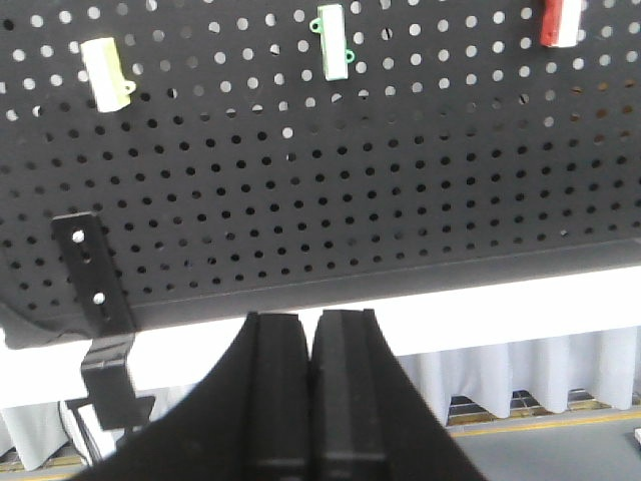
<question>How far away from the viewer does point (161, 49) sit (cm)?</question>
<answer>about 27.6 cm</answer>
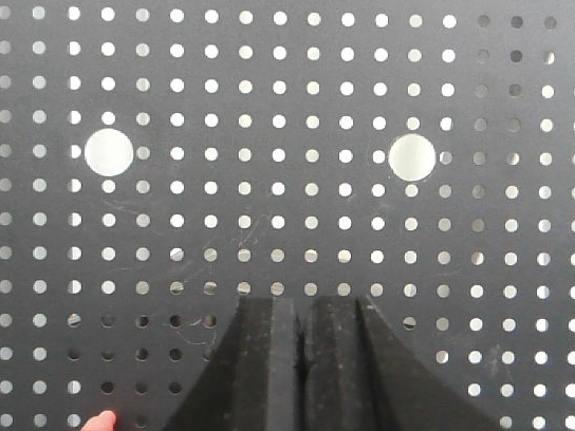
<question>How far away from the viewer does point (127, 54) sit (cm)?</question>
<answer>about 24.9 cm</answer>
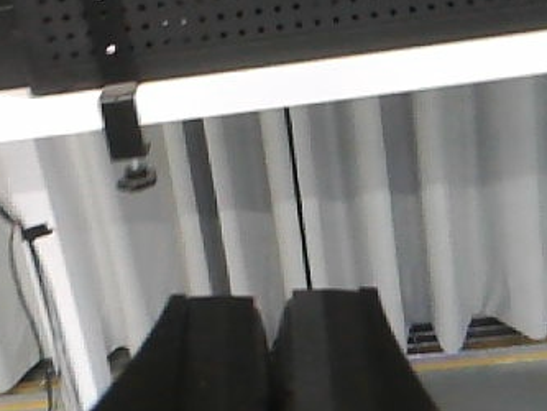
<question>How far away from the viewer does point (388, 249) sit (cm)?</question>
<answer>about 151.2 cm</answer>
